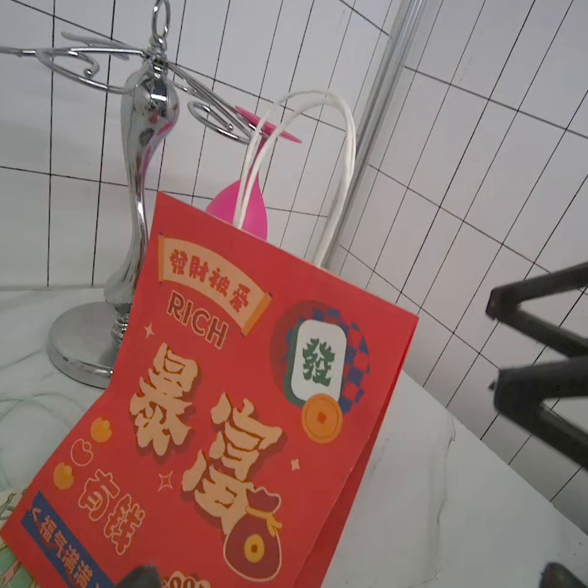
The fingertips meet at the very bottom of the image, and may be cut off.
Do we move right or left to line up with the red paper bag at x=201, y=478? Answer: left
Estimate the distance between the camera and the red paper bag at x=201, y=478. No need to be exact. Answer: 25 centimetres
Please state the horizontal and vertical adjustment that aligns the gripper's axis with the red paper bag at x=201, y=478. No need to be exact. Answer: left 8 centimetres, then down 9 centimetres
